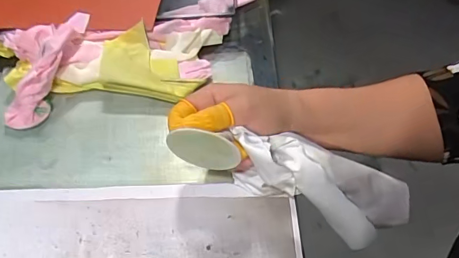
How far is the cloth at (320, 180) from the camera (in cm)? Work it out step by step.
Opposite edges: (230, 132), (409, 215)
Physical size: about 17.4 cm
Size in pixels = sqrt((409 - 230)^2 + (215 - 132)^2) = 197 px
Focal length: about 410 px
Distance = focal length * physical size / size in pixels = 410 * 17.4 / 197 = 36.2 cm
